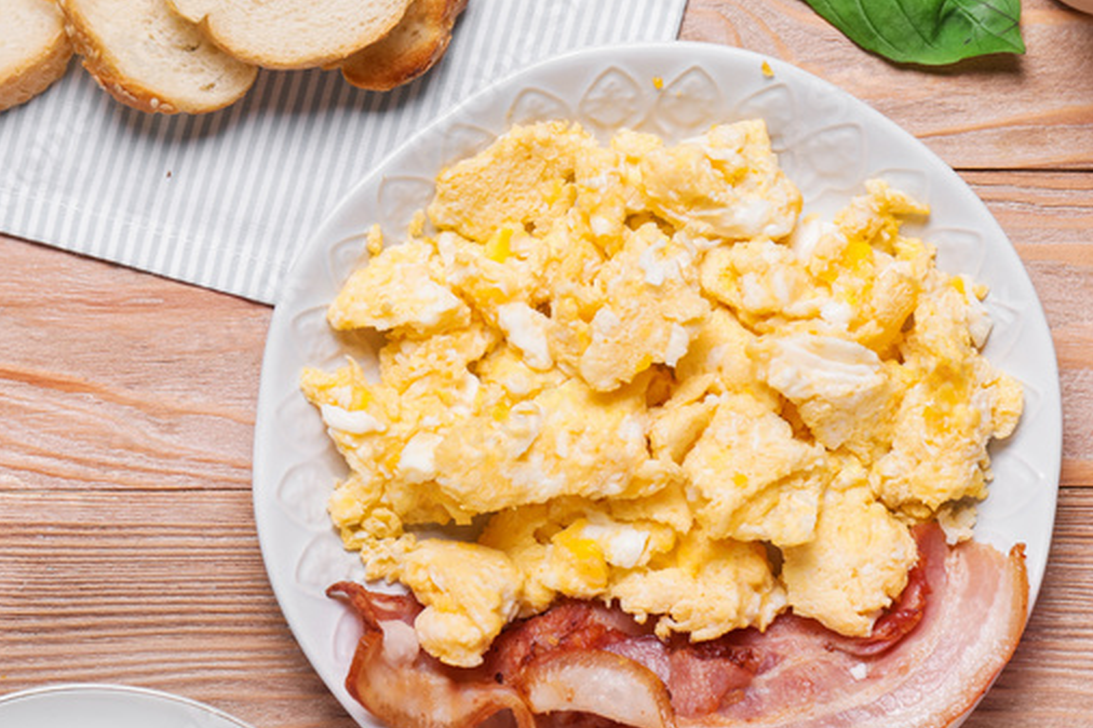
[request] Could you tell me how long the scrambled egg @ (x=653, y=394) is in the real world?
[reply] 168 millimetres
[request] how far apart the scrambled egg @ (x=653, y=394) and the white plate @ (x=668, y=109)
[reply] 69 millimetres
